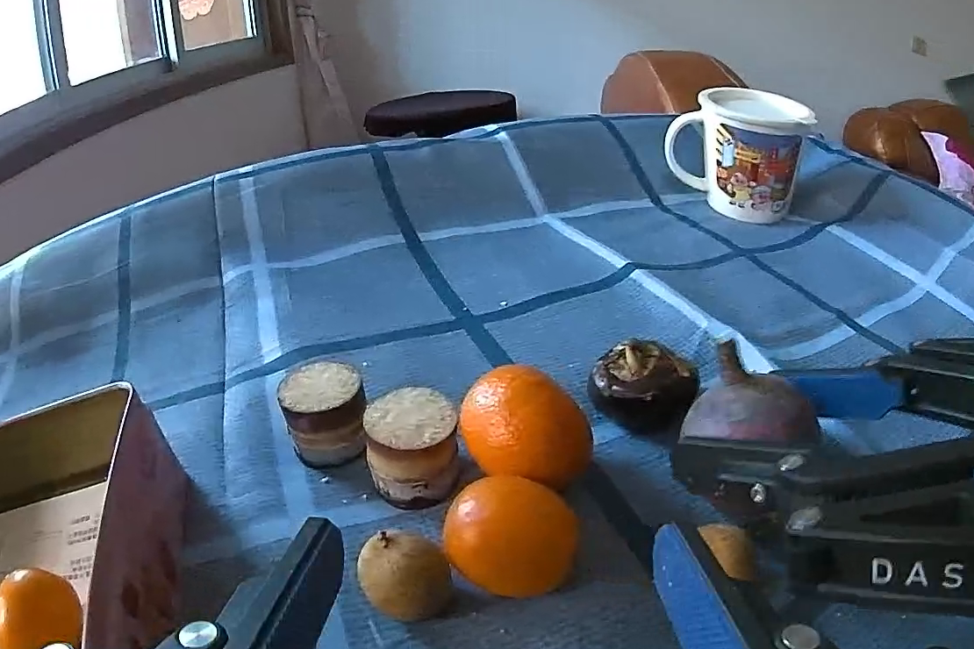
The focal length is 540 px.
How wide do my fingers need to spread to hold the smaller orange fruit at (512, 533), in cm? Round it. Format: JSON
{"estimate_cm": 4}
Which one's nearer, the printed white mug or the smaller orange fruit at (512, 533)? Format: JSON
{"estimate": "smaller orange fruit"}
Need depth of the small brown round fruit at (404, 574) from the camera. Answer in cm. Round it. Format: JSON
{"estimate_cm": 14}
